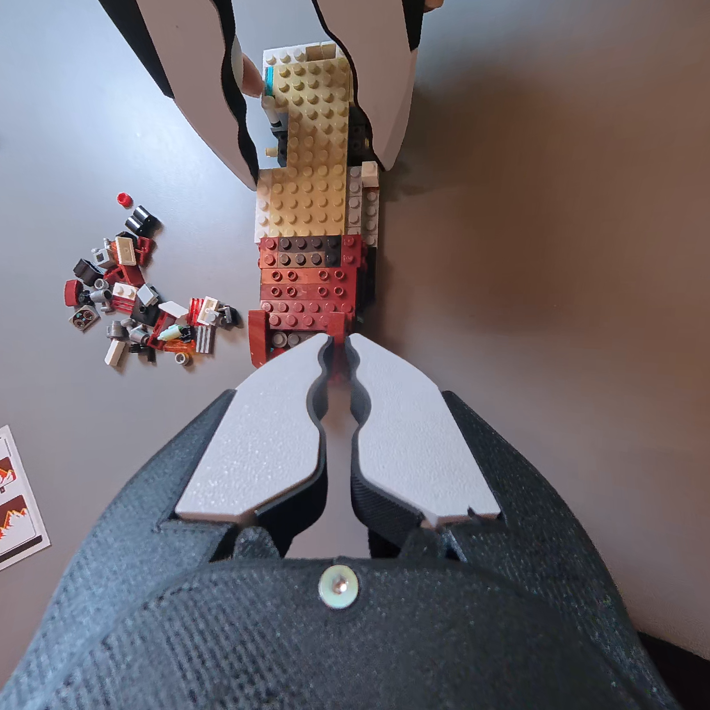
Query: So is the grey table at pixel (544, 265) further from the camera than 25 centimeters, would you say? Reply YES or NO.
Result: NO.
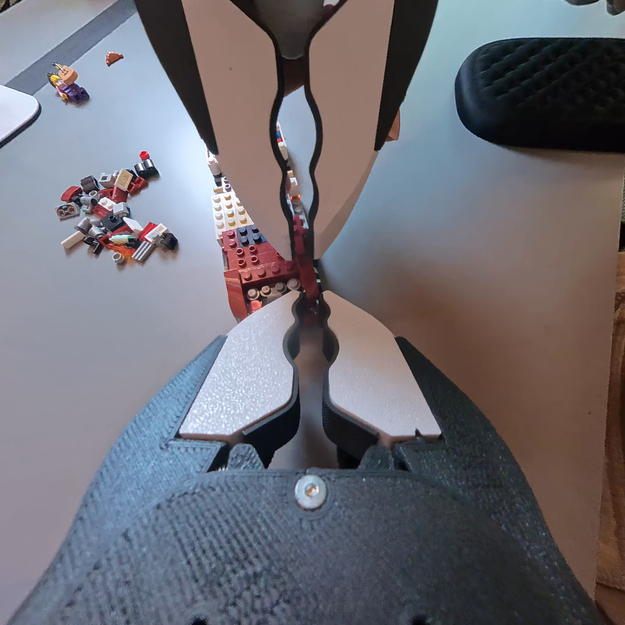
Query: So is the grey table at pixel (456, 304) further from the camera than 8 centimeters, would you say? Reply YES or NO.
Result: YES.
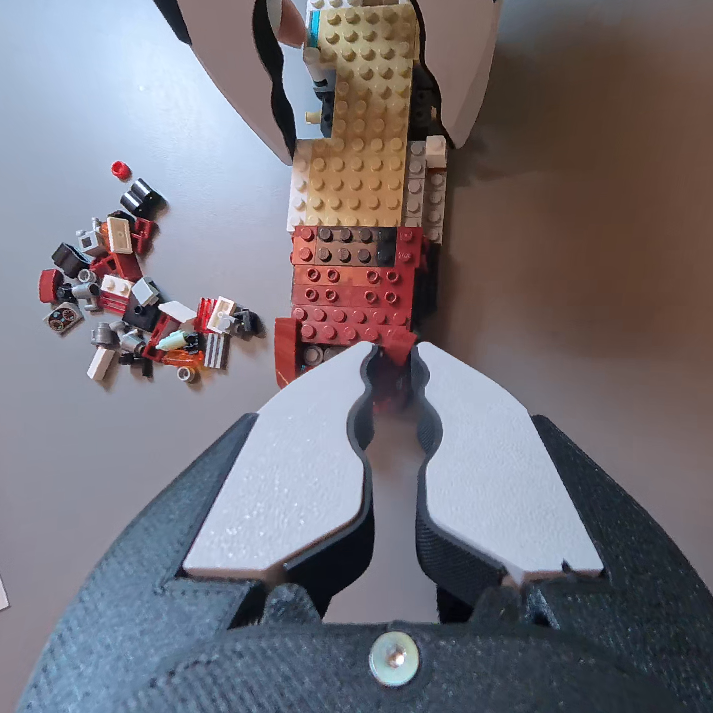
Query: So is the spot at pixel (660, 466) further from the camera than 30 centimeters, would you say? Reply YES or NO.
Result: NO.
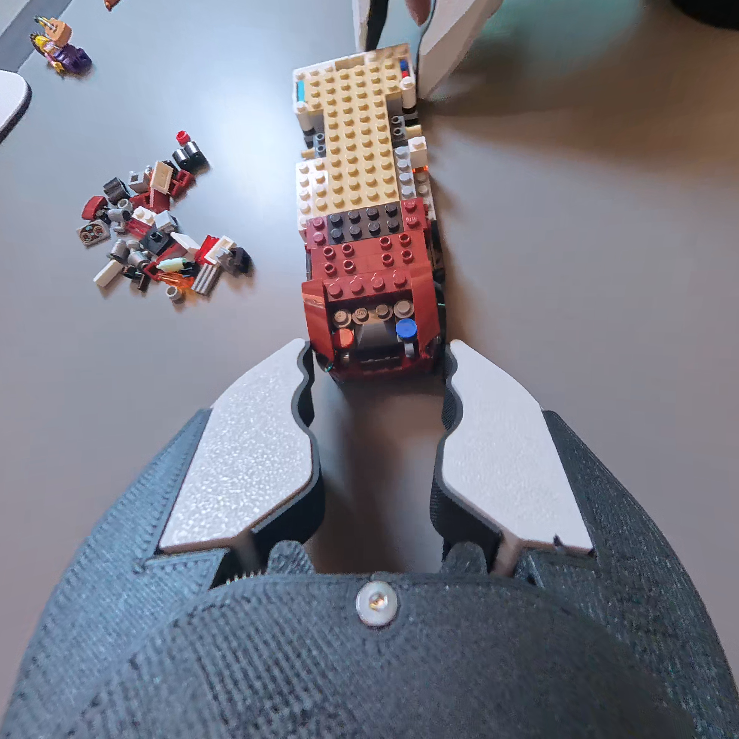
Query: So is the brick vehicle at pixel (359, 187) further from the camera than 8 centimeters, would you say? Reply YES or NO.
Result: YES.
